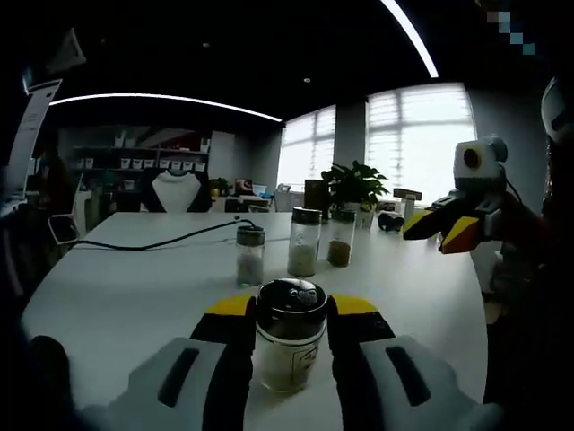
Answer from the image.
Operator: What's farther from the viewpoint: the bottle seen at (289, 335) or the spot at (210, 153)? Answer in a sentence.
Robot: Checking the bottle seen at (289, 335) against the spot at (210, 153), the farther from the camera turns out to be the spot at (210, 153).
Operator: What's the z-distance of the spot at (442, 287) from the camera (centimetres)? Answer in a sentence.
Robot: The camera sees the spot at (442, 287) at a depth of 26.7 cm.
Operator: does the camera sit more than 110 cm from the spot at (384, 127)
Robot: Yes
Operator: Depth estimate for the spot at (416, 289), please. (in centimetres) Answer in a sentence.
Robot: The distance from the camera to the spot at (416, 289) is 27.7 cm.
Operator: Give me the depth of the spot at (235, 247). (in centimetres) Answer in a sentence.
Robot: Relative to the camera, the spot at (235, 247) sits at a depth of 47.4 cm.
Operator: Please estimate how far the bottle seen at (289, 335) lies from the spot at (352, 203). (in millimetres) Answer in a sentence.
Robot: The segment joining the bottle seen at (289, 335) and the spot at (352, 203) has a length of 965 mm.
